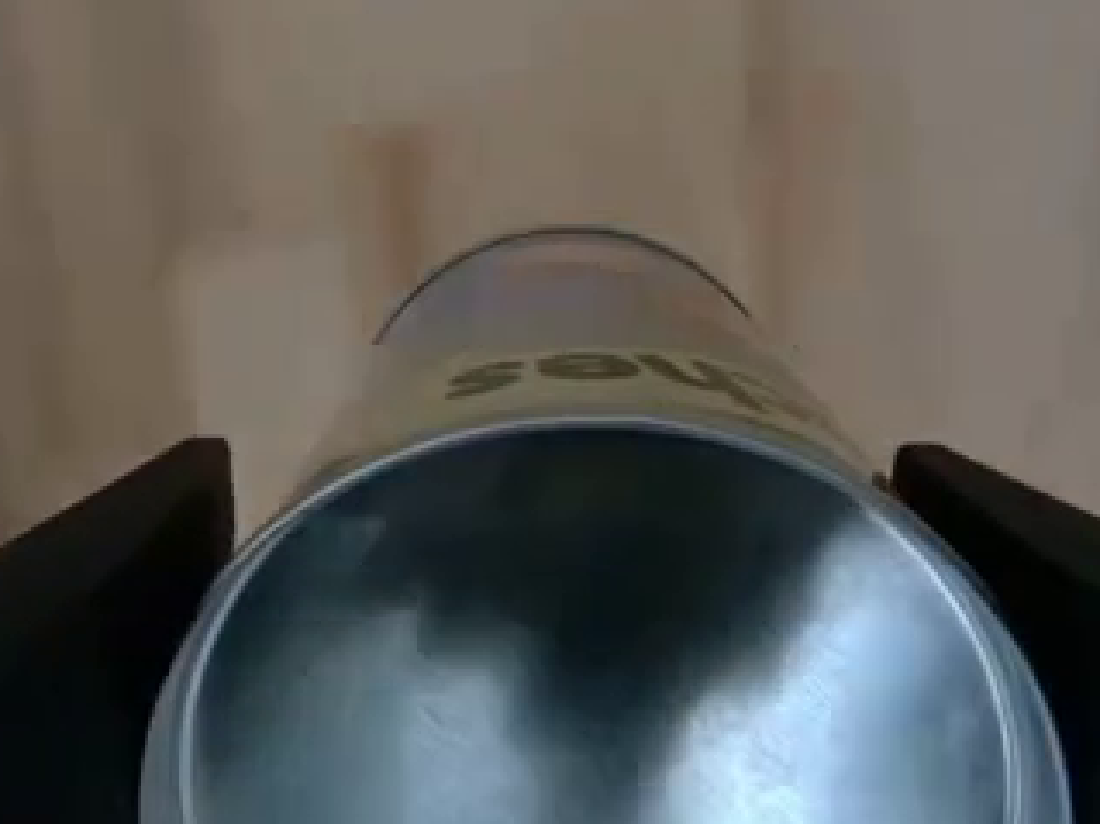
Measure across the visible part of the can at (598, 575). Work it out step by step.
Physical size ≈ 5.4 cm
Edges: (225, 575), (967, 575)
Size in pixels = 967 - 225 = 742 px
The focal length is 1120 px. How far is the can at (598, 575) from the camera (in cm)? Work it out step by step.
Depth = focal length × physical size / size in pixels = 1120 × 5.4 / 742 = 8.2 cm
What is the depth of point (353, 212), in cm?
25.3
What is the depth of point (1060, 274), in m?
0.234
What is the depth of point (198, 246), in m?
0.261
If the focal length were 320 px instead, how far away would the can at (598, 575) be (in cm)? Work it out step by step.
Depth = focal length × physical size / size in pixels = 320 × 5.4 / 742 = 2.3 cm
